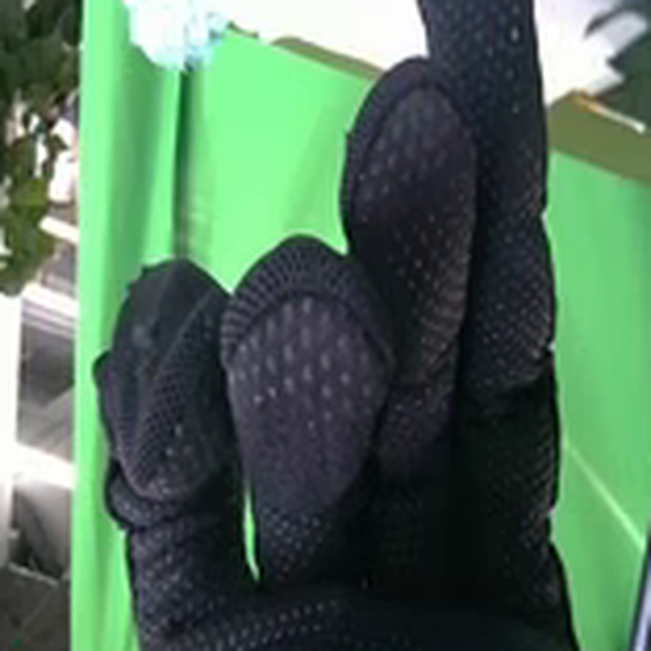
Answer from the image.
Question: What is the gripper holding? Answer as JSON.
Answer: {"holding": null, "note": "no held object is visible"}

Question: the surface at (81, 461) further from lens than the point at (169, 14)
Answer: Yes

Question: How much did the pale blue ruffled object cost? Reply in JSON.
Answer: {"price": null, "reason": "can't tell the price from the photo"}

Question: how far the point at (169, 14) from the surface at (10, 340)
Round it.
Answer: ~4.0 m

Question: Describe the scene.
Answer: Black, dotted, glove-like fingers reach up across the view in front of a bright green surface. A pale blue, ruffled object is at the top left, with a white area along the top. Green leaves are visible along the left edge.

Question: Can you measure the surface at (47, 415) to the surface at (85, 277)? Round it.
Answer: ~3.3 m

